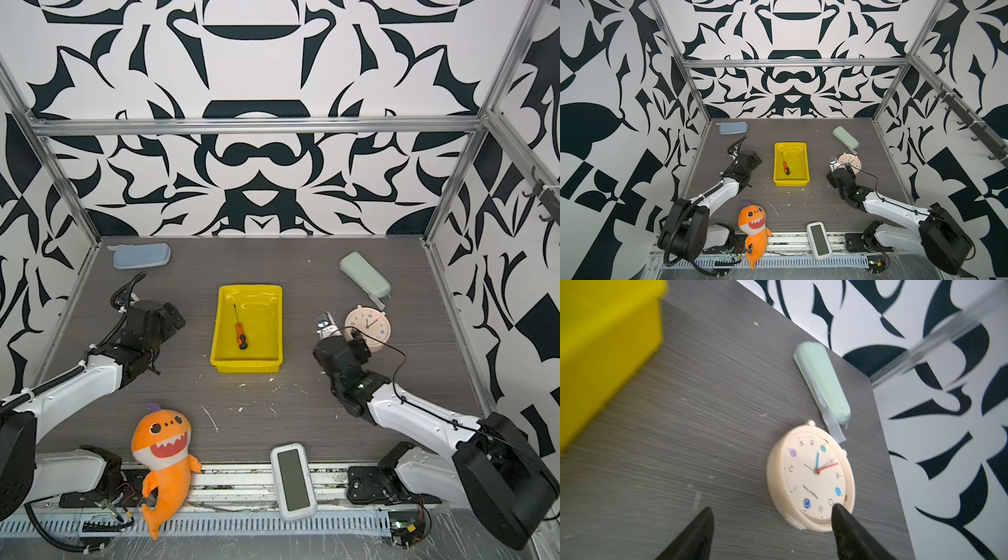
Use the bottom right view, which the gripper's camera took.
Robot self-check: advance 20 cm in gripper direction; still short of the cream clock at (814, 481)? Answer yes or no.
no
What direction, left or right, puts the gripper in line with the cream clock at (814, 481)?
It's right for the cream clock at (814, 481).
